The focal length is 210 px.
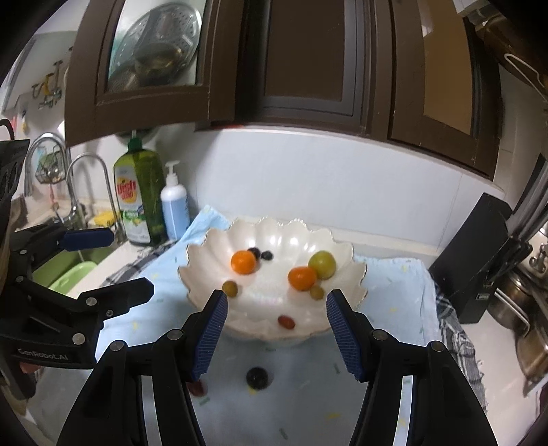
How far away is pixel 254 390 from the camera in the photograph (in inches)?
7.67

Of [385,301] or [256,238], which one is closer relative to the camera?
[385,301]

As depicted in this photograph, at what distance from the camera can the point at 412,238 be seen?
1.342ft

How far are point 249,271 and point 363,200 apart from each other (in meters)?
0.261

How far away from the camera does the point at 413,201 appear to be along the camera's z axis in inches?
14.58

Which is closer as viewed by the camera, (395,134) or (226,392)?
(226,392)

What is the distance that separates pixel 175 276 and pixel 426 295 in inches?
18.60

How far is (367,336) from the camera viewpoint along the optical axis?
76 mm

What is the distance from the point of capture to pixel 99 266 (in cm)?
34.9

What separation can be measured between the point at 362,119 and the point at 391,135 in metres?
0.092

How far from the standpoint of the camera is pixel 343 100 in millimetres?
428

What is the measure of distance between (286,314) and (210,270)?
0.148 meters

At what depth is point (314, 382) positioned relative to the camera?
8.12 inches

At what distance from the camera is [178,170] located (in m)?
0.442

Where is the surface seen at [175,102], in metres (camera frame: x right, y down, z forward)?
(-0.177, -0.234, 0.285)

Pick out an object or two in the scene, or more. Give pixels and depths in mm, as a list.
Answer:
- dark berry (258,377): 195 mm
- white scalloped bowl (202,271): 327 mm
- light blue cloth (394,285): 352 mm

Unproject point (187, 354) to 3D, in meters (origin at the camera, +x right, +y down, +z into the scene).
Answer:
(-0.035, 0.046, 0.067)
